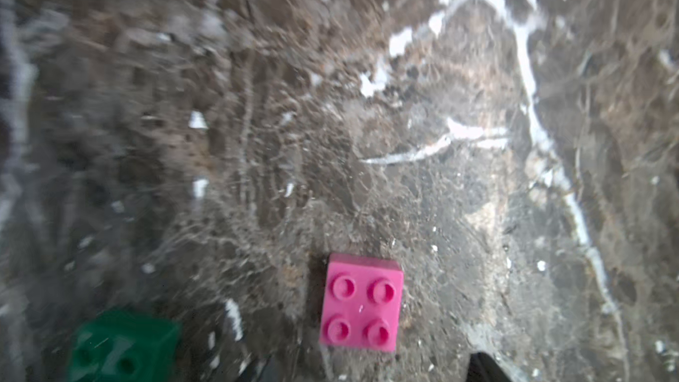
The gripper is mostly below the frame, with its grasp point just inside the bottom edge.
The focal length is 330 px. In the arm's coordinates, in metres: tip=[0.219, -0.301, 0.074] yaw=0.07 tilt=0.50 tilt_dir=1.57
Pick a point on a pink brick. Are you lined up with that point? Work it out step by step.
Pink brick: at (359, 301)
Where the gripper would land: (362, 312)
Gap right in the image ≈ -0.001 m
Gap up in the image ≈ 0.004 m
Image right, in the arm's axes = (cos(yaw), sin(yaw)) = (cos(0.07), sin(0.07)) = (0.998, 0.070)
Image up, in the arm's axes = (-sin(yaw), cos(yaw)) = (-0.070, 0.998)
Move = gap right × image right + gap up × image up = -0.001 × (0.998, 0.070) + 0.004 × (-0.070, 0.998) = (-0.001, 0.004) m
Goal = tip + move = (0.219, -0.301) + (-0.001, 0.004) = (0.218, -0.297) m
Distance to move = √((-0.001)² + 0.004²) = 0.004 m
Lined up (within 0.02 m)? 0.004 < 0.02, so yes
